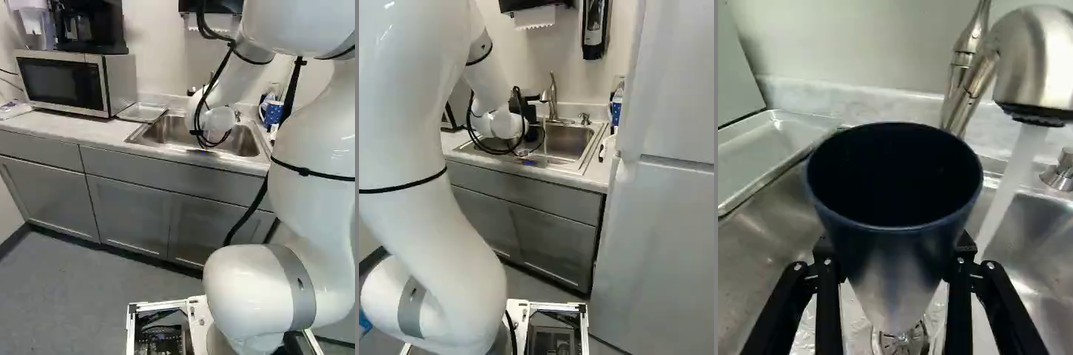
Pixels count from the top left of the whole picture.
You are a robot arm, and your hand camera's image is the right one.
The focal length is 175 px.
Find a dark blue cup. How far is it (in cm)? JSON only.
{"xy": [892, 247], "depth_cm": 6.3}
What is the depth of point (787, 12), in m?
0.348
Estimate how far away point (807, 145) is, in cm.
32.1
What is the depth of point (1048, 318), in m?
0.292
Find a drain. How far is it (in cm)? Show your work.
Position in the image: (902, 343)
Endpoints: (871, 344), (928, 336)
Size in the image = √((928 − 871)² + (344 − 336)²) = 58 px
Real size ≈ 9.8 cm
Depth = focal length × real size / size in the image = 175 × 9.8 / 58 = 29.6 cm
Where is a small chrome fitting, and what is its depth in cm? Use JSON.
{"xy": [1066, 169], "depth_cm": 25.9}
